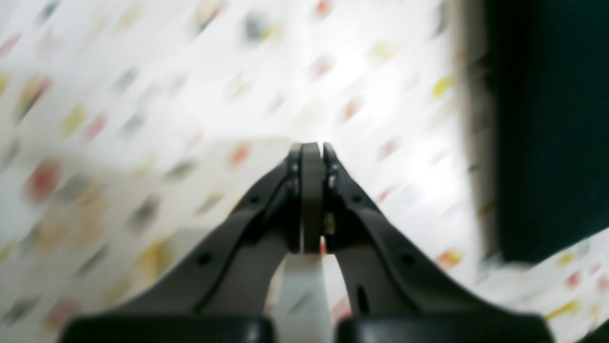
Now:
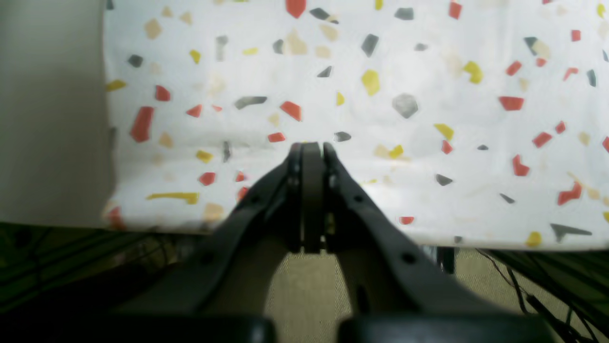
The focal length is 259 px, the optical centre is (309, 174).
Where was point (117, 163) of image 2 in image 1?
out of view
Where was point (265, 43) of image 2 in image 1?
out of view
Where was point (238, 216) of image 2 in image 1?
on the gripper
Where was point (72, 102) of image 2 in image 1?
out of view
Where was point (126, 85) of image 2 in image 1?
out of view
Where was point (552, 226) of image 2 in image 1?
out of view
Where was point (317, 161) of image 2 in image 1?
on the gripper
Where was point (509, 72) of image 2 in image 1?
hidden
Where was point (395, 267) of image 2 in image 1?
on the gripper
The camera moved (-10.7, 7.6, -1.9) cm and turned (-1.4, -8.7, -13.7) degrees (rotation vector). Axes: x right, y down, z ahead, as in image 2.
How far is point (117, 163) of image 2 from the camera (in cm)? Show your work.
In image 1: out of view, so can't triangulate
Depth by eye ≈ 15.0 cm
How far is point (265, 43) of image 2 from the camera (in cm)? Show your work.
In image 1: out of view, so can't triangulate
Depth by eye ≈ 15.0 cm
